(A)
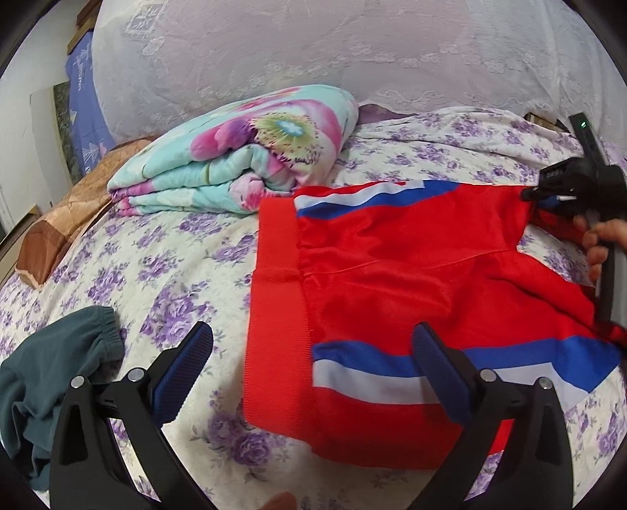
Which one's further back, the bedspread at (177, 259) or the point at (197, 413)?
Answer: The bedspread at (177, 259)
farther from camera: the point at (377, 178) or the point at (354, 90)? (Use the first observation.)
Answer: The point at (354, 90)
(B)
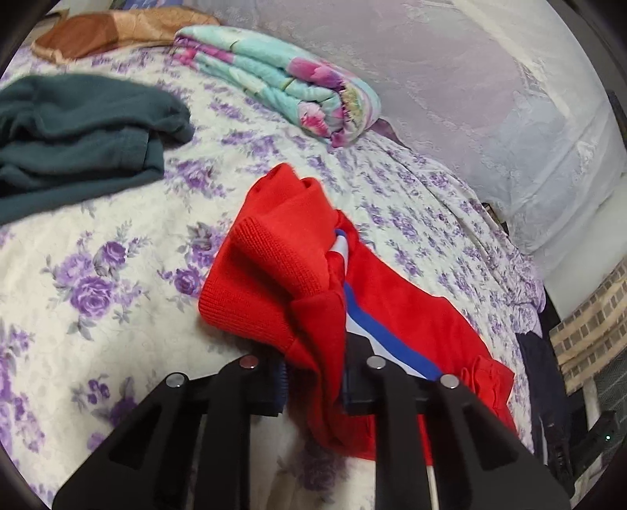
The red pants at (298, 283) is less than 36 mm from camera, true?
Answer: No
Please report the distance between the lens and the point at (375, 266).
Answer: 207 mm
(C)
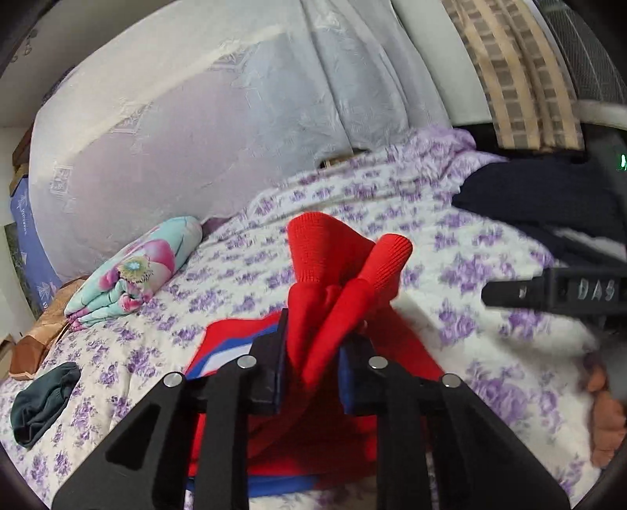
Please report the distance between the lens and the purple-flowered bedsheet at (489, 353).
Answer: 144 mm
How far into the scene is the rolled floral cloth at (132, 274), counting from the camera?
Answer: 430 mm
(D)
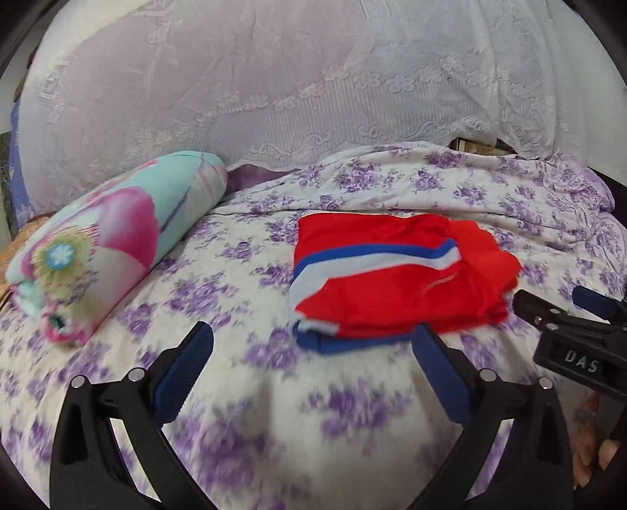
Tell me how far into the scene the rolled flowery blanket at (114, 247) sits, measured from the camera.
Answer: 198 mm
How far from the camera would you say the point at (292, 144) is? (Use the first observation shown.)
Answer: 236 mm
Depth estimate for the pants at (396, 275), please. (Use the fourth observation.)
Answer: 208 mm
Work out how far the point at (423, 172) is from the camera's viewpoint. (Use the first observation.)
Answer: 348 mm
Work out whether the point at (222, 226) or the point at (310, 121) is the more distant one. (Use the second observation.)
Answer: The point at (310, 121)
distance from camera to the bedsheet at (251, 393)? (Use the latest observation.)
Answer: 145 mm
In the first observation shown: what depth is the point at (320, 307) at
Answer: 142 mm
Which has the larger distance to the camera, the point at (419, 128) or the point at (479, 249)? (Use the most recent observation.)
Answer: The point at (419, 128)
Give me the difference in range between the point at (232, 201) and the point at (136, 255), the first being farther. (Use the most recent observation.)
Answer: 229 mm
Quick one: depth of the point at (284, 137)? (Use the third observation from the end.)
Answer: 272 mm
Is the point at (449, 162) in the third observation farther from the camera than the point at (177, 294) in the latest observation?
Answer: Yes
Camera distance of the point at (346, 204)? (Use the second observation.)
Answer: 279 mm
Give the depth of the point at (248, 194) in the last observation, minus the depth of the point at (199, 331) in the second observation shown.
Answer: 366 mm
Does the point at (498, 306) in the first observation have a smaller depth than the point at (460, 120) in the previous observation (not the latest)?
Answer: Yes
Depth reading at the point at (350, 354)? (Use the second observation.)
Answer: 86 mm
